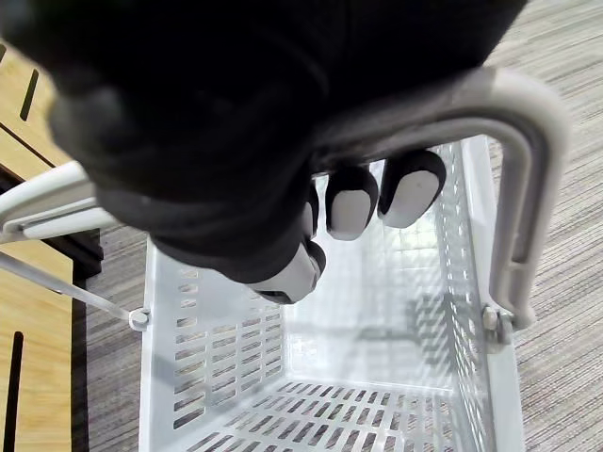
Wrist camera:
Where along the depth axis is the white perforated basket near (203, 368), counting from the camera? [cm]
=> I'd estimate 26.5 cm.
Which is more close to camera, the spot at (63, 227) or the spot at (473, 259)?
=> Should be the spot at (63, 227).
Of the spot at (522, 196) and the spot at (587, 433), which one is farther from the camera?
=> The spot at (587, 433) sits farther back.
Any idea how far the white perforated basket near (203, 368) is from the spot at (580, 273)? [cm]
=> It comes to 69.1 cm.
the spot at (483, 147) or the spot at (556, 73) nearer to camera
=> I'd say the spot at (483, 147).
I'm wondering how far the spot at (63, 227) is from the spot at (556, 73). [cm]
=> I get 103.5 cm.
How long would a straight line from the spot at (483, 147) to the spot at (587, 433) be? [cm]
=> My estimate is 60.7 cm.
